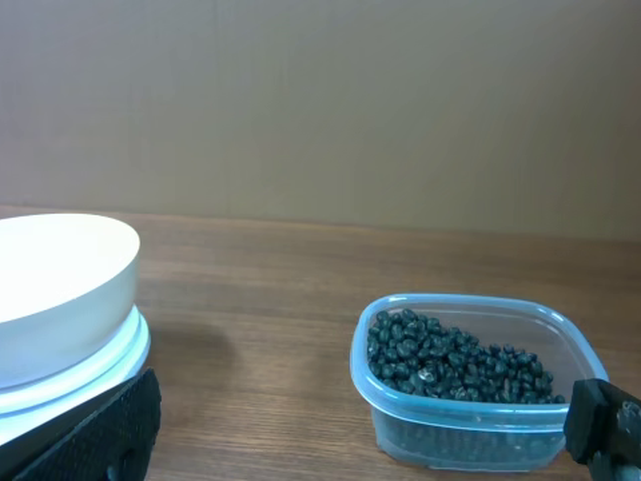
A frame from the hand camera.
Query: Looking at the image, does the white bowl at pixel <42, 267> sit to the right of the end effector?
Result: nope
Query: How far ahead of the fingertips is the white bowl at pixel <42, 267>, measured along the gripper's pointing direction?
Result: Looks like 25.0cm.
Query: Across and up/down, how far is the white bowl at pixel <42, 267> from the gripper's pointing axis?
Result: Go 28.3cm to the left and 10.3cm down.
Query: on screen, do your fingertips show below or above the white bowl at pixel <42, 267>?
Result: The fingertips appear below the white bowl at pixel <42, 267> in the photo.
